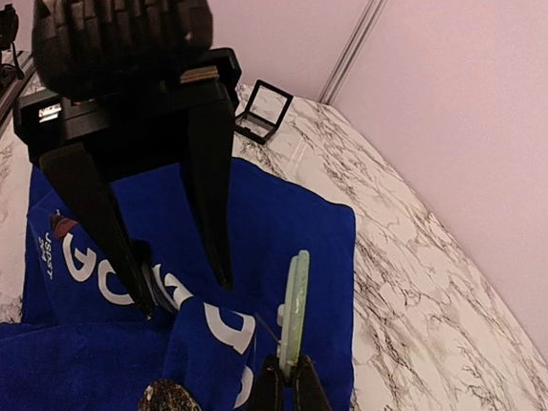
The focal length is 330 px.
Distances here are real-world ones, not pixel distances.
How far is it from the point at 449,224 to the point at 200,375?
0.584 metres

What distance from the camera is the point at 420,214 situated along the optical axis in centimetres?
56.1

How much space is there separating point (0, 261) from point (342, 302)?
0.320 meters

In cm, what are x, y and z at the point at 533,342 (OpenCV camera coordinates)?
(43.0, 23.2, 39.0)

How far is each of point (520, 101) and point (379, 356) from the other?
19.22 inches

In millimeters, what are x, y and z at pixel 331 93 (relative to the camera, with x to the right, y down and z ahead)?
(156, -308, 850)

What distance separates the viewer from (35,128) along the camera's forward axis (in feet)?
0.353

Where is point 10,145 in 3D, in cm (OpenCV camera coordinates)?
(-30.5, -6.7, 28.7)

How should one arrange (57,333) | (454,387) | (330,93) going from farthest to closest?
(330,93)
(454,387)
(57,333)

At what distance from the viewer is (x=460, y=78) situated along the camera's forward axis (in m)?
0.538

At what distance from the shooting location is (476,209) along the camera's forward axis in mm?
516

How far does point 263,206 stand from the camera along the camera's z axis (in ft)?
1.247

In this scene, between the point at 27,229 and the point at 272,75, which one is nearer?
the point at 27,229

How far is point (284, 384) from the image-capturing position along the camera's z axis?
7.4 cm

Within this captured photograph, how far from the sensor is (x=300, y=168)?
19.90 inches

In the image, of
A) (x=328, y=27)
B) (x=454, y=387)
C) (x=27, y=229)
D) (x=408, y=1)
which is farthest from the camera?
(x=328, y=27)

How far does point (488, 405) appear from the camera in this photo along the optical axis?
269 millimetres

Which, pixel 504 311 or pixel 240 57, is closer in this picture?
pixel 504 311

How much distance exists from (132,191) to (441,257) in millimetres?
453

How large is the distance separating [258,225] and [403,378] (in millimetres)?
221

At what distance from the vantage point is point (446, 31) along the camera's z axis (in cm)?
55.4

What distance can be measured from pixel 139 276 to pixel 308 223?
0.281m

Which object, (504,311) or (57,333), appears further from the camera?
(504,311)
